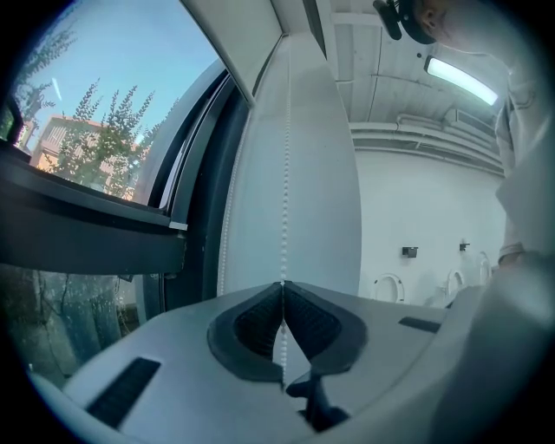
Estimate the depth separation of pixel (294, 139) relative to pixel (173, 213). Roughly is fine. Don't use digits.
Five centimetres
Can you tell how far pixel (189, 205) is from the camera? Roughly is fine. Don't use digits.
Nineteen centimetres
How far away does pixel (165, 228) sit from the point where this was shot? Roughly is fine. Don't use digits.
Seventeen centimetres
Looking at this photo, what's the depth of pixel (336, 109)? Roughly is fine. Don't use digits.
Nineteen centimetres
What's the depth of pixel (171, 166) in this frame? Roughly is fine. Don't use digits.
Twenty-three centimetres
